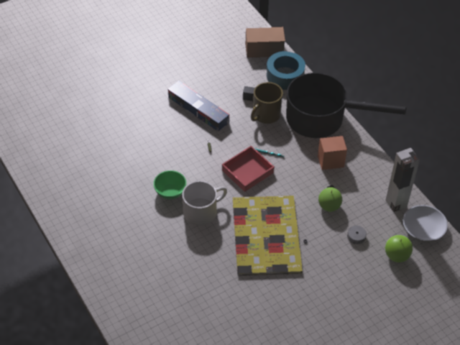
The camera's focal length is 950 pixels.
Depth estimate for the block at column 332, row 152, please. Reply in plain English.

The camera is 2.57m from the block at column 332, row 152.

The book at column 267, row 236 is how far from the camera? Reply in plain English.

About 2.47m from the camera.

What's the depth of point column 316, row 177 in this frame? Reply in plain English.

It's 2.61m away.

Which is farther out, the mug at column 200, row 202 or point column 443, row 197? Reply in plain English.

Point column 443, row 197.

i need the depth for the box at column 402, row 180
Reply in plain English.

2.43m.

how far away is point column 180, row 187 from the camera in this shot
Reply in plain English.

Its depth is about 2.57m.

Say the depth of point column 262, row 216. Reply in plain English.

Maybe 2.51m.

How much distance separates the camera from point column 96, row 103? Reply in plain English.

Approximately 2.77m.

